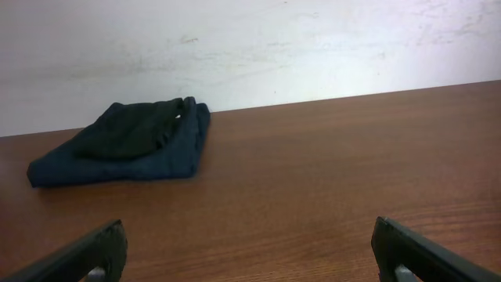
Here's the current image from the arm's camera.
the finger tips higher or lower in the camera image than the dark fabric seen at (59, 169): lower
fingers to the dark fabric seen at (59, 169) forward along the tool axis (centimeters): 25.9
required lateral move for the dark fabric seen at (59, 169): left
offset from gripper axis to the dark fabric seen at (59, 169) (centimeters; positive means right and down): (-29.7, 13.8)
